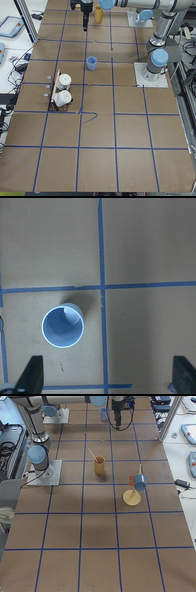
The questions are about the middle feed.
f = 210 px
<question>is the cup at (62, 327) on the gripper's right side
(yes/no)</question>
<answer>no</answer>
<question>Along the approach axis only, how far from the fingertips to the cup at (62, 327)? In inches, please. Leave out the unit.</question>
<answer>11.9</answer>
